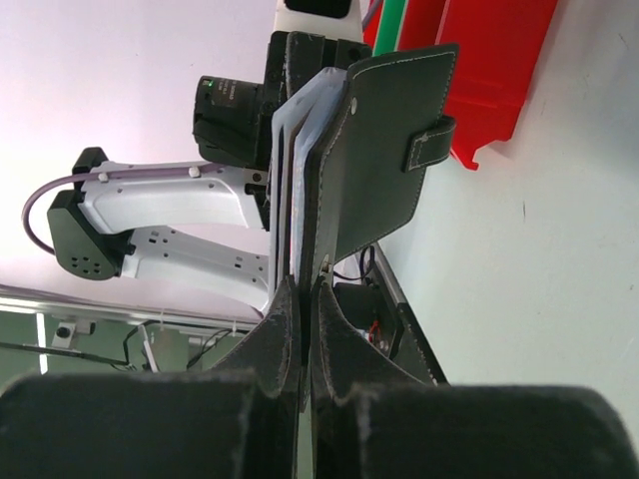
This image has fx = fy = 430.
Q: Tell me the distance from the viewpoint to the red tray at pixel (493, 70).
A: 32.2 centimeters
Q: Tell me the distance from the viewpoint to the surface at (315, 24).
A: 26.9 centimeters
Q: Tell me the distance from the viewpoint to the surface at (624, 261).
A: 21.4 centimeters
